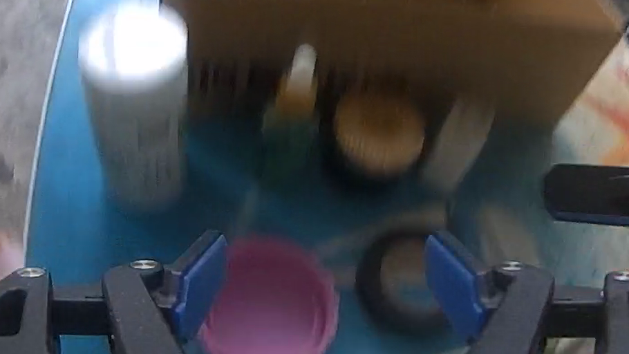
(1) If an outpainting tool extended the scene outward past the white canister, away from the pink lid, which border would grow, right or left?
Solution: Left
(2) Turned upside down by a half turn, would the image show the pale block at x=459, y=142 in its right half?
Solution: No
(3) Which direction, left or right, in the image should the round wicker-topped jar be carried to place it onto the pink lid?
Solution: Left
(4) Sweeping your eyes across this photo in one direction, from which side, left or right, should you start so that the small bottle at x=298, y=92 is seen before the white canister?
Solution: Right
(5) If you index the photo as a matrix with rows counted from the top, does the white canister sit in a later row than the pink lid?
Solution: No
